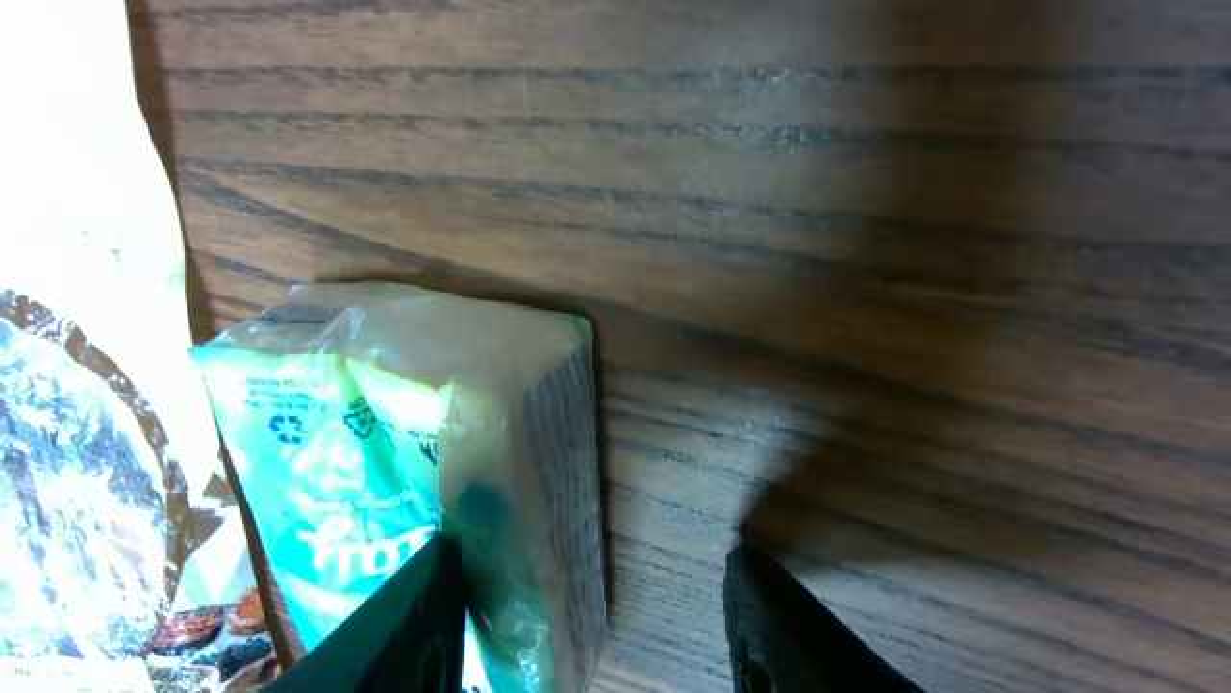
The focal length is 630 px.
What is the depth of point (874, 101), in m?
0.065
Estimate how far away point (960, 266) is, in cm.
6.9
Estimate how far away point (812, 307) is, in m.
0.077
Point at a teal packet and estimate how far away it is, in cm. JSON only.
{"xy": [404, 393], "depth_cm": 7.7}
